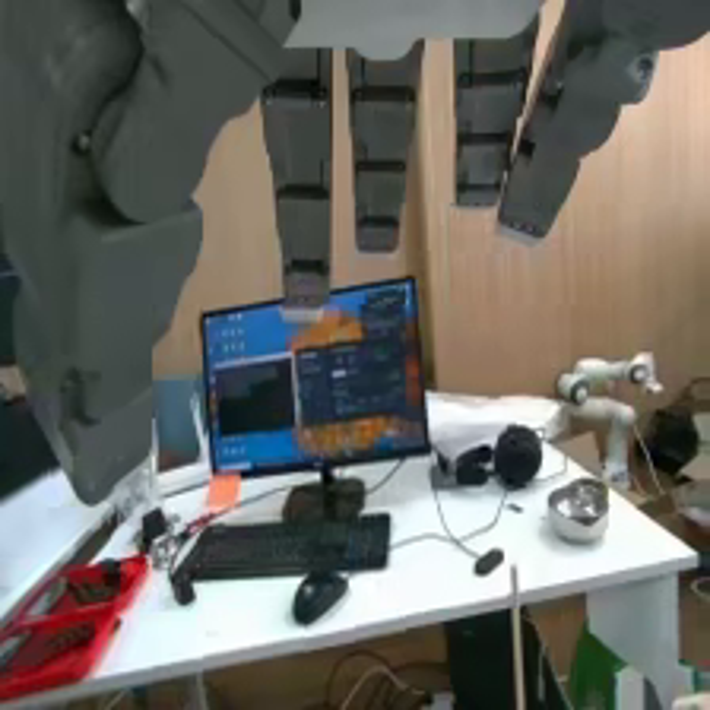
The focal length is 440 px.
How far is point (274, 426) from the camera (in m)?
1.061
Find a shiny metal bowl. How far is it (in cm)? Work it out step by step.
Location: (581, 508)
Edge pixels: (578, 480), (578, 540)
Apparent size = 540 - 480 = 60 px
Physical size ≈ 10.8 cm
Distance from the camera = focal length × physical size / apparent size = 440 × 10.8 / 60 = 79.2 cm
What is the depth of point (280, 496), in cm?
114.9
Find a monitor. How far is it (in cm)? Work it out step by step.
Location: (343, 388)
Edge pixels: (206, 395), (424, 376)
Apparent size = √((424 - 206)² + (395 - 376)²) = 219 px
Physical size ≈ 53.7 cm
Distance from the camera = focal length × physical size / apparent size = 440 × 53.7 / 219 = 107.9 cm
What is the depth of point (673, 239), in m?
2.679
